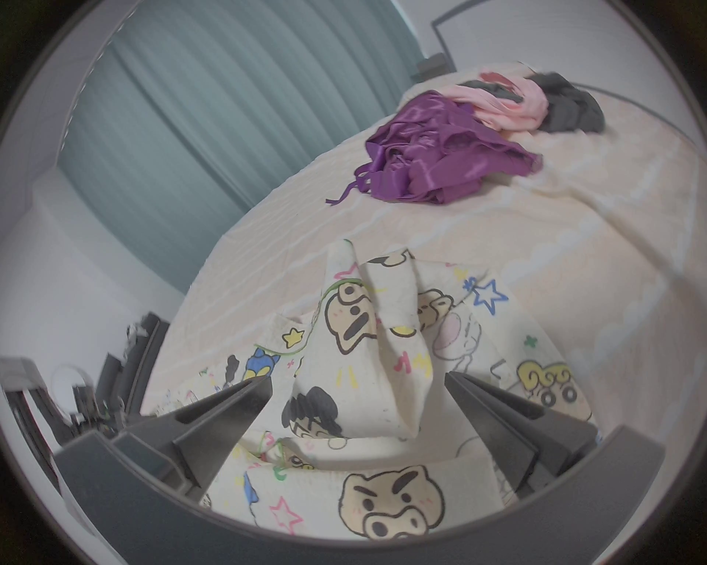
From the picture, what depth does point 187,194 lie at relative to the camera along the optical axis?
119.0 centimetres

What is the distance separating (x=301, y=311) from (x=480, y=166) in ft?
0.79

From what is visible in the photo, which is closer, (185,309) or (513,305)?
(513,305)

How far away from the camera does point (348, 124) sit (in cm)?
110.5

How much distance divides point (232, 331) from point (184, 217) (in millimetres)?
1783

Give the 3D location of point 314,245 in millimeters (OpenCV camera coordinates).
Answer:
(-59, -57, 287)

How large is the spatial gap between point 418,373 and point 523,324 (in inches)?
2.91

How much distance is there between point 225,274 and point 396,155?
1.783 feet

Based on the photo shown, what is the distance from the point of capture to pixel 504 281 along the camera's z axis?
11.2cm

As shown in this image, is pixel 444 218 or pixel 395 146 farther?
pixel 395 146

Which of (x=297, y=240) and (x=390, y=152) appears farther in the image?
(x=297, y=240)

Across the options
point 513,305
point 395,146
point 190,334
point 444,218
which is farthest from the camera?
point 190,334

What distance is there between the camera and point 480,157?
14.6cm

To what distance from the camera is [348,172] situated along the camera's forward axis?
17.36 inches

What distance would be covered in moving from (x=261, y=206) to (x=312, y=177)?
0.44 m

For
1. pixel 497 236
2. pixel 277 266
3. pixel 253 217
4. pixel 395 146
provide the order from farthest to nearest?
1. pixel 253 217
2. pixel 277 266
3. pixel 395 146
4. pixel 497 236

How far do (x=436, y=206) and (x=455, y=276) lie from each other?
118mm

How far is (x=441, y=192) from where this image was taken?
18.2 centimetres

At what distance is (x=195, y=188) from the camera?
1.18 metres

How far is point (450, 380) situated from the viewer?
0.08m

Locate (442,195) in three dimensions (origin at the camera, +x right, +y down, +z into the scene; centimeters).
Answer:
(9.8, -9.4, 18.5)

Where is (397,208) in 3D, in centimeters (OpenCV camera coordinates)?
(5.5, -9.3, 22.4)

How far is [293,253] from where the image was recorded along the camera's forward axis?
312 mm
